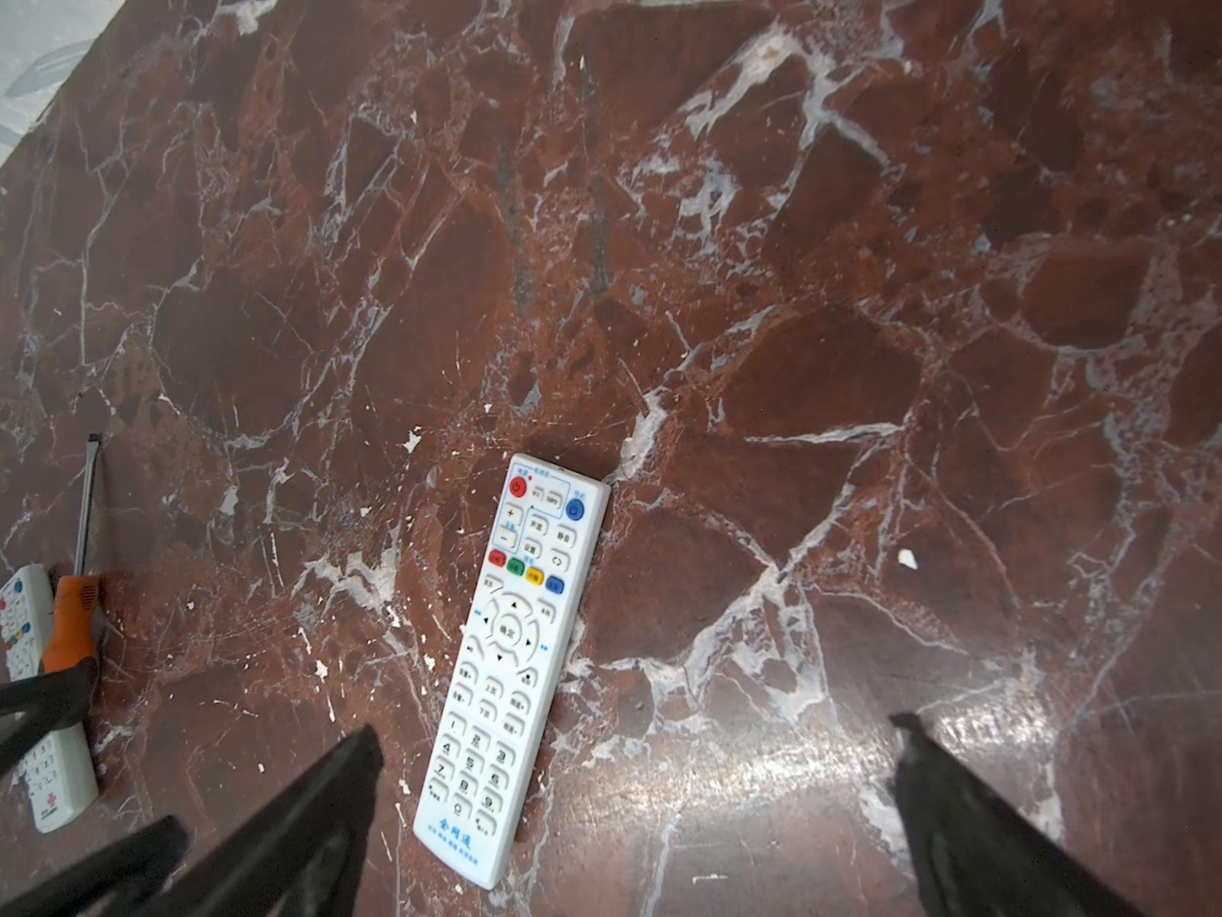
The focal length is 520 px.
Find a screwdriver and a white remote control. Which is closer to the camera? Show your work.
Screwdriver: at (70, 644), depth ≈ 37.1 cm
White remote control: at (549, 517), depth ≈ 23.2 cm
Compare the depths: 23.2 < 37.1
Closer to the camera: white remote control
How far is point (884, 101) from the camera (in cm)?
19.7
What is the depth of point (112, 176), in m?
0.39
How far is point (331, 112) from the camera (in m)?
0.30
